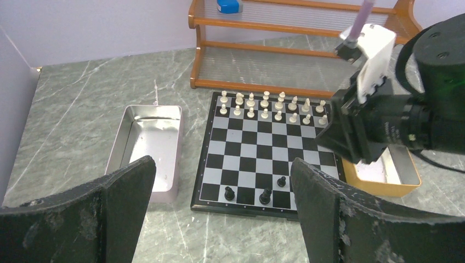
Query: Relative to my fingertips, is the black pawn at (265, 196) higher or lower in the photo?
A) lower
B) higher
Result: A) lower
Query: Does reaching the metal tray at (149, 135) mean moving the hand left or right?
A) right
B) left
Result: B) left
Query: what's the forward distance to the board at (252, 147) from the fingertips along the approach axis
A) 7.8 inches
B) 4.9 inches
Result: A) 7.8 inches
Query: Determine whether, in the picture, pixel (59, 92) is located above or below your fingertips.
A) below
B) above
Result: B) above
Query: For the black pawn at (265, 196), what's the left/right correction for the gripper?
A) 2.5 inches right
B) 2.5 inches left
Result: A) 2.5 inches right
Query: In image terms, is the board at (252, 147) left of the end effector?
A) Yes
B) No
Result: B) No
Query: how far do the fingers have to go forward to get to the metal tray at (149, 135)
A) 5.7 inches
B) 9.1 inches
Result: B) 9.1 inches
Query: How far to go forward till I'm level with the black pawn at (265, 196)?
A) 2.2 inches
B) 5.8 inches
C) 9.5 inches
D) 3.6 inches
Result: D) 3.6 inches
